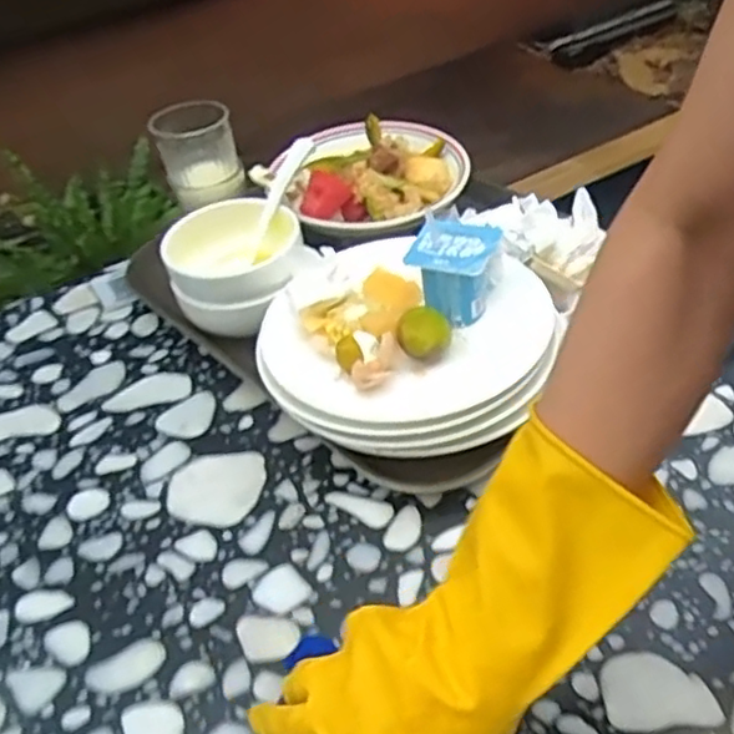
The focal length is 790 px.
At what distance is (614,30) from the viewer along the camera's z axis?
2.621m

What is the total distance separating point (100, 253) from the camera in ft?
5.734

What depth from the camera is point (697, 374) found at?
33.2 cm

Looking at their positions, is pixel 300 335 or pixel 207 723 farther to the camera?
pixel 300 335

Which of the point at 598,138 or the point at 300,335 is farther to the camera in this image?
the point at 598,138

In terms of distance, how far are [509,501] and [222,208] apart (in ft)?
1.530

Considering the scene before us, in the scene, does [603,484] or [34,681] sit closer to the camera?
[603,484]

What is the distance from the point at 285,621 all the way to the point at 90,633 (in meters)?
0.128

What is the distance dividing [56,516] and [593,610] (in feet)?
1.369

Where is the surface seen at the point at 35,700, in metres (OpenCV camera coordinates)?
(-0.202, 0.206, 0.489)

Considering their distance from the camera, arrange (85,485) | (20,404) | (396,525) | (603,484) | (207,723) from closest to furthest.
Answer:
1. (603,484)
2. (207,723)
3. (396,525)
4. (85,485)
5. (20,404)

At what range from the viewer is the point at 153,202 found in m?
1.826

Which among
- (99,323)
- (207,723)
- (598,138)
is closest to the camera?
(207,723)

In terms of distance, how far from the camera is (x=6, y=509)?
0.612 metres

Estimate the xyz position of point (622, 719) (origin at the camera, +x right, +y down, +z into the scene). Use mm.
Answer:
(147, 203, 427)

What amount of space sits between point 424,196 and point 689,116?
0.464 metres

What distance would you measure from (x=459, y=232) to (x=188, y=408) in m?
0.263

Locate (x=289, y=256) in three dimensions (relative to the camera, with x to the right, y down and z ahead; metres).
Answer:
(-0.060, -0.089, 0.664)

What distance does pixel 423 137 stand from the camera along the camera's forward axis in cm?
81.0

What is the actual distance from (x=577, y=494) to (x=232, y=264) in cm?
42.6

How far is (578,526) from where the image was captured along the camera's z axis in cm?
34.0

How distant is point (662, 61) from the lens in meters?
2.423

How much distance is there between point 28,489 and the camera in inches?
24.54
